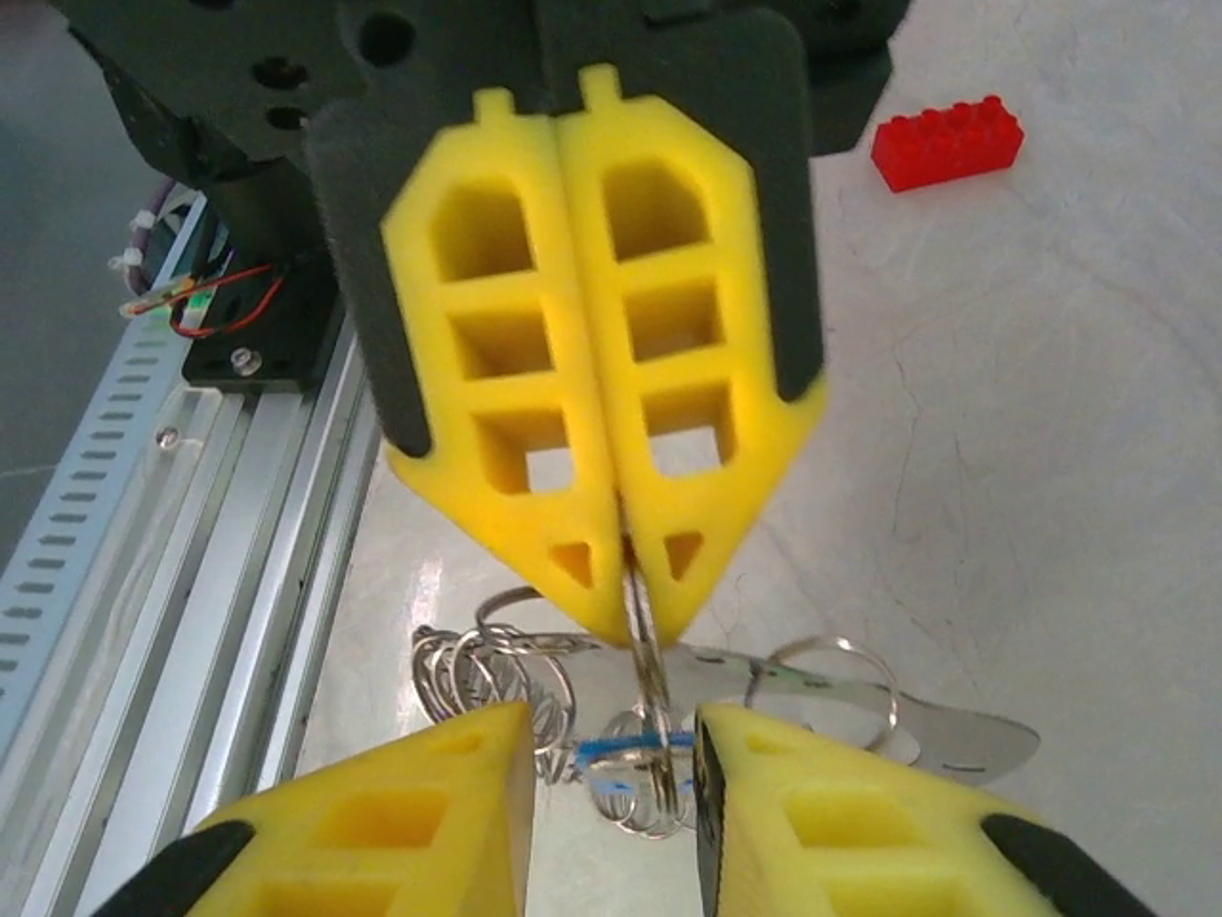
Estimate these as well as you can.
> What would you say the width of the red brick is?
0.036 metres
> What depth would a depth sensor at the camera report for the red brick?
0.365 metres
